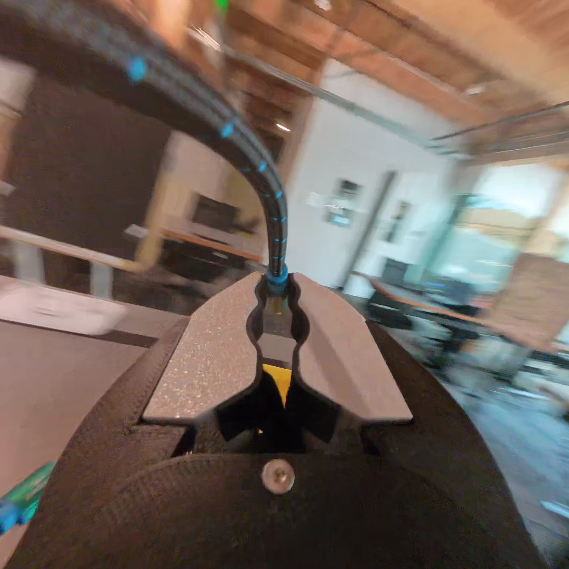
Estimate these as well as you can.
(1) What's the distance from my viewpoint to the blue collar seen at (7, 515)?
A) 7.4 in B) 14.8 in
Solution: A) 7.4 in
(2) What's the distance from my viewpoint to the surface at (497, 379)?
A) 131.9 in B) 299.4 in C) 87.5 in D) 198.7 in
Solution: A) 131.9 in
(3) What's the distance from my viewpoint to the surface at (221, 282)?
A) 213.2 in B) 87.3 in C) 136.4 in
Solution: C) 136.4 in
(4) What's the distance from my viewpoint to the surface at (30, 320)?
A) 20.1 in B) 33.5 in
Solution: A) 20.1 in
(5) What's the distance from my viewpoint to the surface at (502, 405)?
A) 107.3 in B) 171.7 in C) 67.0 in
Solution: A) 107.3 in
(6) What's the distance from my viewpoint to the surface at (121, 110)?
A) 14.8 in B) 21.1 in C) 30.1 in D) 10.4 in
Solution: B) 21.1 in
